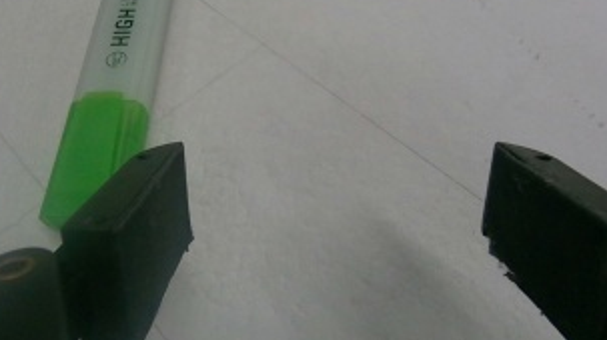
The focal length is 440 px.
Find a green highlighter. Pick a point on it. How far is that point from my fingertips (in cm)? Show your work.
Where the fingertips would meet: at (332, 171), depth ≈ 11.2 cm
Green highlighter: at (105, 133), depth ≈ 13.1 cm
Forward = object depth − fingertip depth = 13.1 − 11.2 = 1.9 cm
Right of the fingertips ≈ -6.7 cm
Down from the fingertips ≈ -1.0 cm
Distance = √(forward² + right² + down²) = √(1.9² + (-6.7)² + (-1.0)²) = 7.0 cm
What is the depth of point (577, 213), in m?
0.071
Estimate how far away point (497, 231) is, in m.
0.093
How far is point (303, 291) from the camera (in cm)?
12.3
